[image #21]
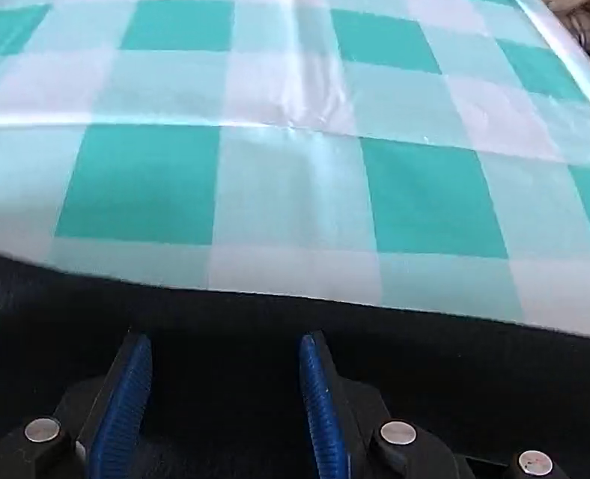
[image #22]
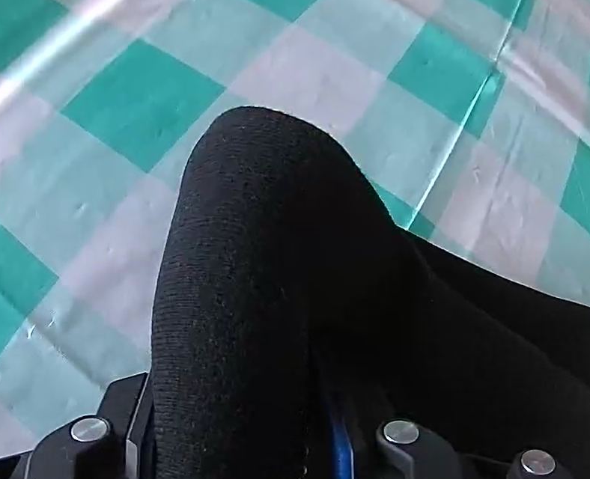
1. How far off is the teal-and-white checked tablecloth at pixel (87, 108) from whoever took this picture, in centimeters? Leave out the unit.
18.5
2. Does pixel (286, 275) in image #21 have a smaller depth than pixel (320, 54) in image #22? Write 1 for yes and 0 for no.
1
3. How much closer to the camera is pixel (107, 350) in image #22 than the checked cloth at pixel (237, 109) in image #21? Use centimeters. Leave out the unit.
3.4
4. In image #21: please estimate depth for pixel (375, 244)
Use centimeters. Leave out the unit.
16.0
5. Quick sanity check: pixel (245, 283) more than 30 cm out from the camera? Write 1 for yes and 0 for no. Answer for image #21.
0
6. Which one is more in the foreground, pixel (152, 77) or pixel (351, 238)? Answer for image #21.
pixel (351, 238)
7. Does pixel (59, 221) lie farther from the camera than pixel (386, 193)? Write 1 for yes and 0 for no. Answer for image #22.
0
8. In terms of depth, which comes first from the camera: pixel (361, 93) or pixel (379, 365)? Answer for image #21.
pixel (379, 365)
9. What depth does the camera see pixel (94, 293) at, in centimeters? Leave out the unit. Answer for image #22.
16.0
